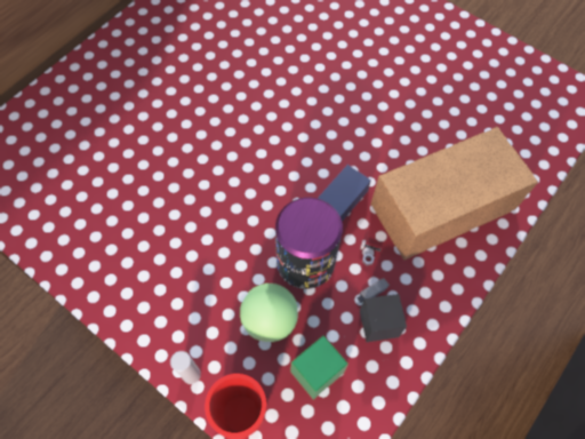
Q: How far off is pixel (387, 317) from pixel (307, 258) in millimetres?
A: 117 mm
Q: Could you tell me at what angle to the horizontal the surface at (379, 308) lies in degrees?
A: 0°
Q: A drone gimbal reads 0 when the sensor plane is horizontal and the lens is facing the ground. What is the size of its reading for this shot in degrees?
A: 26°
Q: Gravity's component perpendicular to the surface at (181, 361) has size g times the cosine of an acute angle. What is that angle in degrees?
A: 1°
